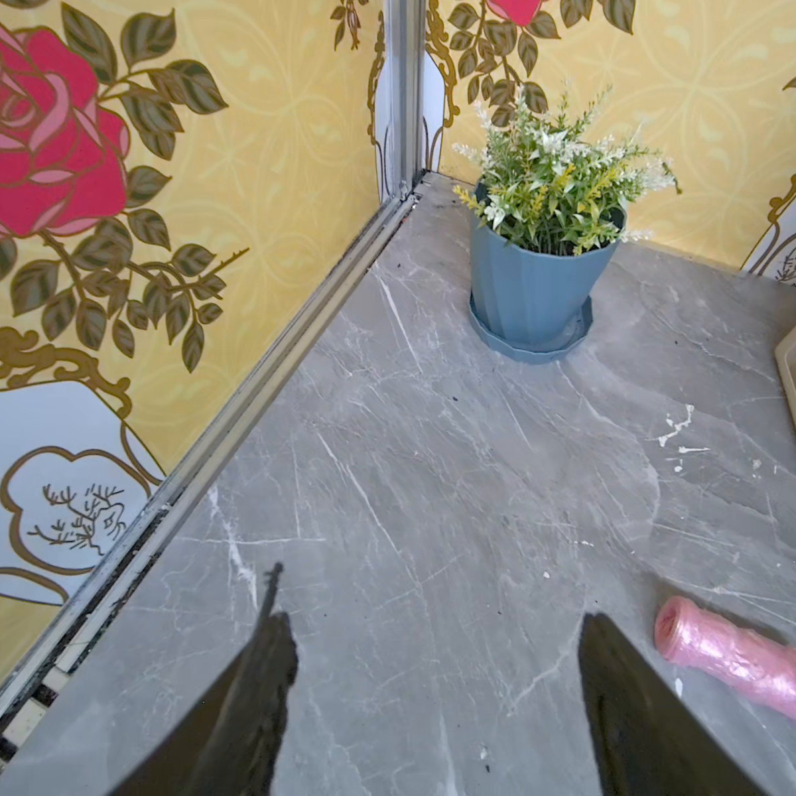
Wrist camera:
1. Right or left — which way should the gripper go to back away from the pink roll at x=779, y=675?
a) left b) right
a
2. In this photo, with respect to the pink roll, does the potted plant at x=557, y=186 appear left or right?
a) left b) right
a
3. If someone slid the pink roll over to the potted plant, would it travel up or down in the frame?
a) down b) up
b
